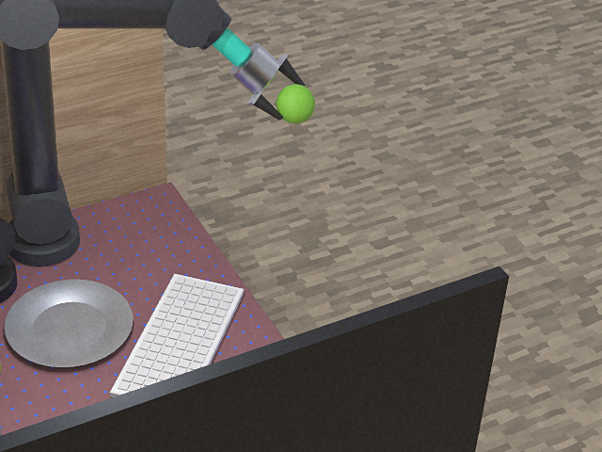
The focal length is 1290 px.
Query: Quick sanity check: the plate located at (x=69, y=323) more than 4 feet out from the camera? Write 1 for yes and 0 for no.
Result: 1
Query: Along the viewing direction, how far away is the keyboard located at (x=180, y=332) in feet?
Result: 7.1 feet
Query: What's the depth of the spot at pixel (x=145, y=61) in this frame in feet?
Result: 7.8 feet
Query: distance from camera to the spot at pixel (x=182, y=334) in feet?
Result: 7.1 feet
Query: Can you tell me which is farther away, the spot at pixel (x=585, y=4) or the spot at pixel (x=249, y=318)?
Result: the spot at pixel (x=585, y=4)
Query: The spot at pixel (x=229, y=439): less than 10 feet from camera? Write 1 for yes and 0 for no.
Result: 1
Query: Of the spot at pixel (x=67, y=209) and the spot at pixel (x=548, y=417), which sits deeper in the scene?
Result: the spot at pixel (x=548, y=417)
